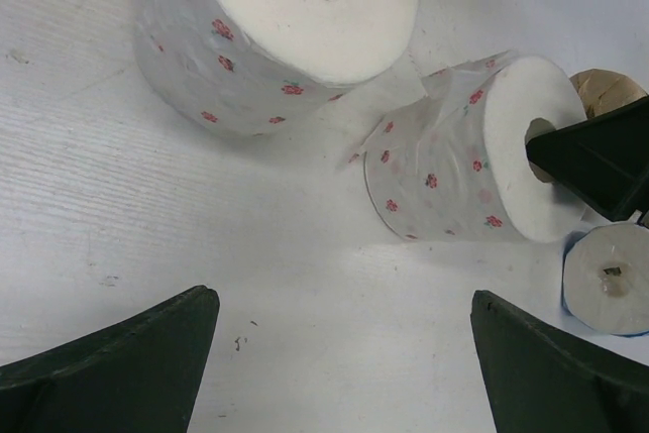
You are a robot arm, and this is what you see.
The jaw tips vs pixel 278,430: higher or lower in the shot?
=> higher
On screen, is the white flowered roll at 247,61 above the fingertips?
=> yes
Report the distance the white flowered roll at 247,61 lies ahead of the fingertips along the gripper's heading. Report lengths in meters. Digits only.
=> 0.090
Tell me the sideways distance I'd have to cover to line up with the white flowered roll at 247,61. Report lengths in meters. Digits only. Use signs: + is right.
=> -0.041
